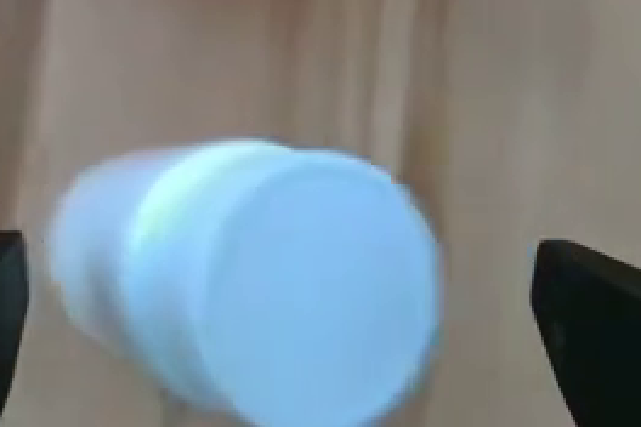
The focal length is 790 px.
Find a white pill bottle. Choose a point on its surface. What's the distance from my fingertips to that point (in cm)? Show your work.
Where the fingertips would meet: at (294, 281), depth ≈ 11.0 cm
White pill bottle: at (253, 282), depth ≈ 9.5 cm
Forward = object depth − fingertip depth = 9.5 − 11.0 = -1.5 cm
Right of the fingertips ≈ -0.6 cm
Down from the fingertips ≈ -0.2 cm
Straight-line distance = √(forward² + right² + down²) = √((-1.5)² + (-0.6)² + (-0.2)²) = 1.6 cm
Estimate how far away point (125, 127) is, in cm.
16.1
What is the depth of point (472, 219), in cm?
19.7
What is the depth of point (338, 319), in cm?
9.8
